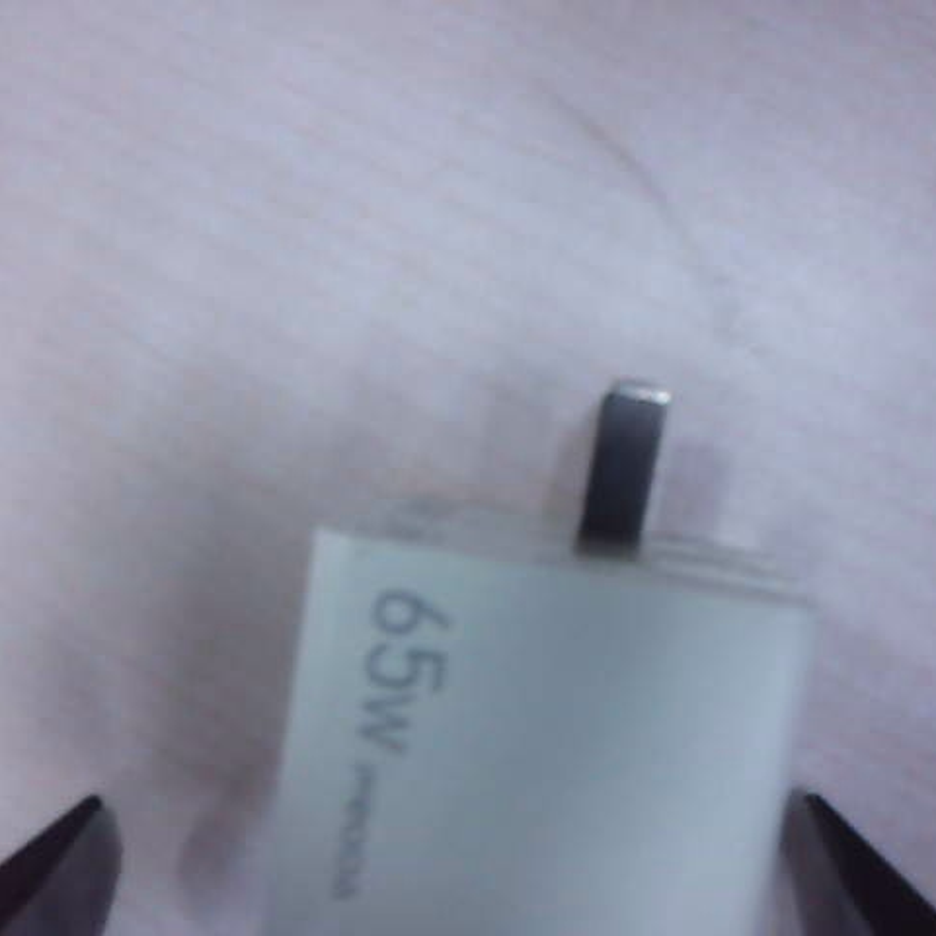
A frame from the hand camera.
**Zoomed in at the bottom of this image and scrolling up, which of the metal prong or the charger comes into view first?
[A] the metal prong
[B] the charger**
[B] the charger

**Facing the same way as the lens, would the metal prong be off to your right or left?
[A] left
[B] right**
[B] right

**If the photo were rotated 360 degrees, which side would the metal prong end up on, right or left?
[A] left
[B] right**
[B] right

